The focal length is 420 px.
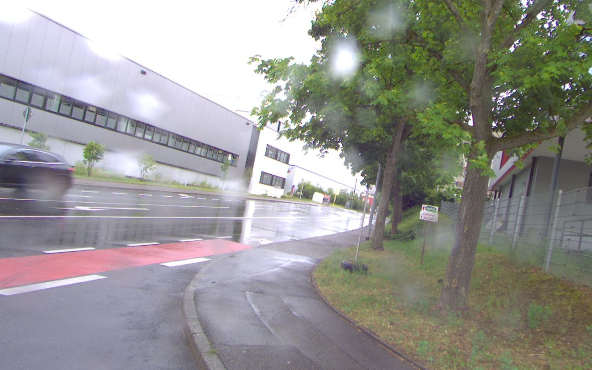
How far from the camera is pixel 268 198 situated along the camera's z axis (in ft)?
169

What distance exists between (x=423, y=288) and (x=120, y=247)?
247 inches

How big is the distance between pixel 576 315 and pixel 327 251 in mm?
9164

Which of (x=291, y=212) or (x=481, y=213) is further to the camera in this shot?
(x=291, y=212)

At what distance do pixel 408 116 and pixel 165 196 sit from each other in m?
22.7

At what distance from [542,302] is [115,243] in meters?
8.21

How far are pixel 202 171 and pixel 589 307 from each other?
43.8 m

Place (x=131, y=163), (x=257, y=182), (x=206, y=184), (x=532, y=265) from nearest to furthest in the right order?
(x=532, y=265) → (x=131, y=163) → (x=206, y=184) → (x=257, y=182)

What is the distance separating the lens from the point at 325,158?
697 centimetres

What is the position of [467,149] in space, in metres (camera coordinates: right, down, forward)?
(2.15, -0.43, 5.13)

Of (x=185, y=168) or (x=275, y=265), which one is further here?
(x=185, y=168)

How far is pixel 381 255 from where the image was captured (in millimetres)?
13062

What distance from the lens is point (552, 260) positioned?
24.3 ft

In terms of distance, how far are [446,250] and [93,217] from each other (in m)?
10.7

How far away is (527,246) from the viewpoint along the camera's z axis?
9178mm

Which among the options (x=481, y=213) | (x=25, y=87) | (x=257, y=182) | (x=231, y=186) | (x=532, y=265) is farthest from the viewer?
(x=257, y=182)

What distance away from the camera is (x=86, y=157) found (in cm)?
2838

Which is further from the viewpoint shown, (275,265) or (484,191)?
(275,265)

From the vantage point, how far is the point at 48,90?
1211 inches

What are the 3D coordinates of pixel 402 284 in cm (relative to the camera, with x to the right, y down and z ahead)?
(215, 193, 832)

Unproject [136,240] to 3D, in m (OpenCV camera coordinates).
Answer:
(-3.77, 1.28, 10.34)

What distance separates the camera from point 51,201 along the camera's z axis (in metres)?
14.8

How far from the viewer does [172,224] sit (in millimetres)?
14555
